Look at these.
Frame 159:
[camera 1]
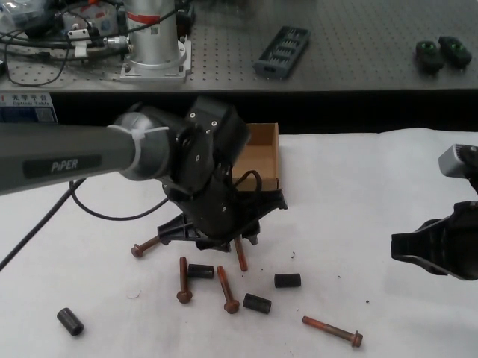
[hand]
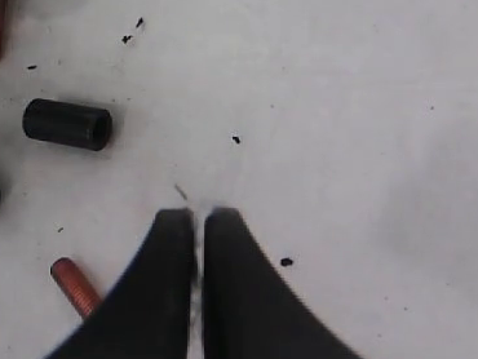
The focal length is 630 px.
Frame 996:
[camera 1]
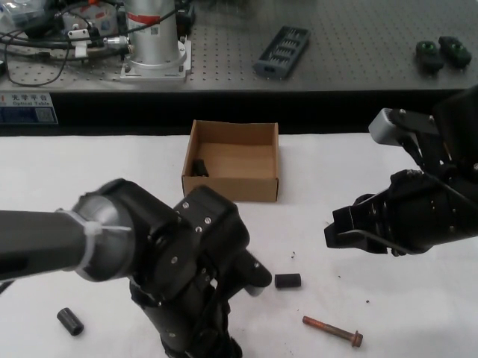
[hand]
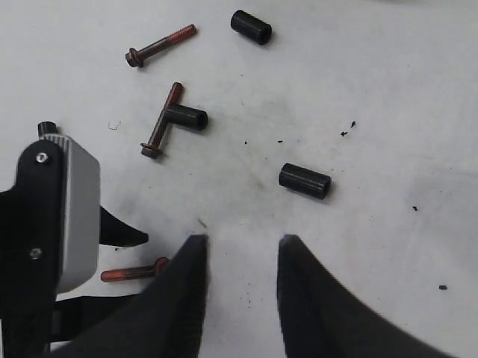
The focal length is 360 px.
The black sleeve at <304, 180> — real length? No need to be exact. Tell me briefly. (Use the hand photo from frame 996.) At full length, the black sleeve at <304, 180> measures close to 4 cm.
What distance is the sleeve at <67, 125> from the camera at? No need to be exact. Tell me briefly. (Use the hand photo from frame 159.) The estimated depth of the sleeve at <67, 125> from the camera is 26 cm.
